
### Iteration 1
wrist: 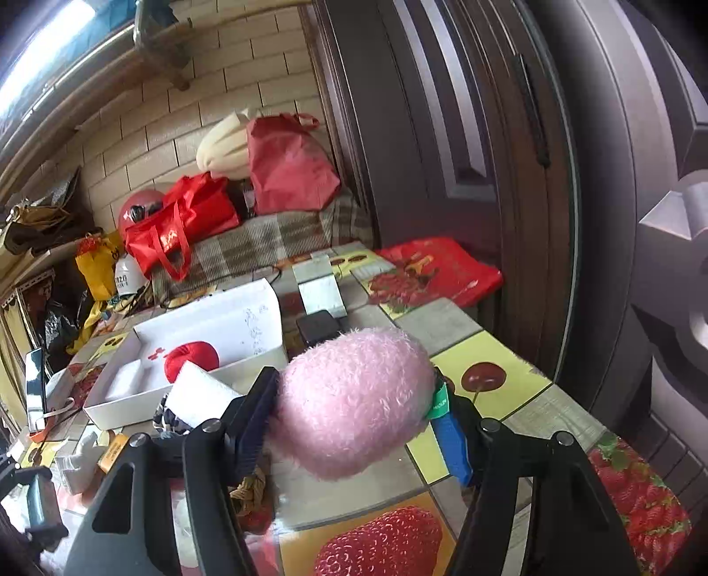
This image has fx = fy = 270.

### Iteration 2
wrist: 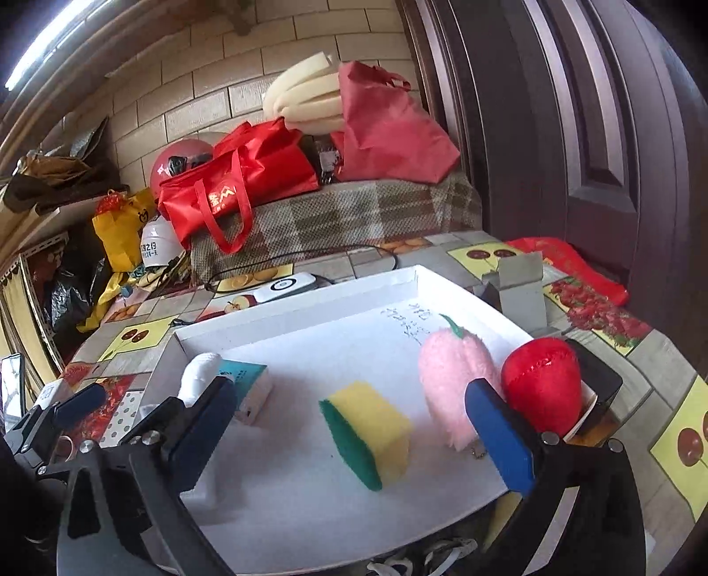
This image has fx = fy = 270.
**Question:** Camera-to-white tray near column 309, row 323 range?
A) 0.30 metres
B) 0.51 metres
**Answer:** A)

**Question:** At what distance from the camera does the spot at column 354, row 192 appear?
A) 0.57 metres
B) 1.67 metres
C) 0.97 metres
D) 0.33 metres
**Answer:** A)

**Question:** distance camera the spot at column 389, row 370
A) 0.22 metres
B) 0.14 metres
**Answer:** A)

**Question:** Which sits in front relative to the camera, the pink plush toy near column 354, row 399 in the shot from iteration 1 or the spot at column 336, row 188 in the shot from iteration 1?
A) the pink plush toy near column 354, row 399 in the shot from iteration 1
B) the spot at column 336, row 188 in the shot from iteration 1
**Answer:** A)

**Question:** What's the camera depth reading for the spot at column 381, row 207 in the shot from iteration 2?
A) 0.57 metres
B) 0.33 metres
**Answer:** A)

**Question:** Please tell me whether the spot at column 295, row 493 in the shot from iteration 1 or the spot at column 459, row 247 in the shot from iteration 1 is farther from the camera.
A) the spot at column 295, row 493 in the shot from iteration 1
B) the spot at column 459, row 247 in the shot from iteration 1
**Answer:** B)

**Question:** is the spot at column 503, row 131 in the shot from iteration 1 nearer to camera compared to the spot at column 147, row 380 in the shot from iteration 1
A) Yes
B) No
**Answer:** A)

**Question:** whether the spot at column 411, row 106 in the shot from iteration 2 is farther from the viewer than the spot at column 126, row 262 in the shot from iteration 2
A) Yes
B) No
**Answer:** B)

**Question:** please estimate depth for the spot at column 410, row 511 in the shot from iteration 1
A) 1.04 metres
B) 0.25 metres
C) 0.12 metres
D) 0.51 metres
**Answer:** C)

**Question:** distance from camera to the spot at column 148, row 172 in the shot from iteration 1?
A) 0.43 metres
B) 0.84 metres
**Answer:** B)

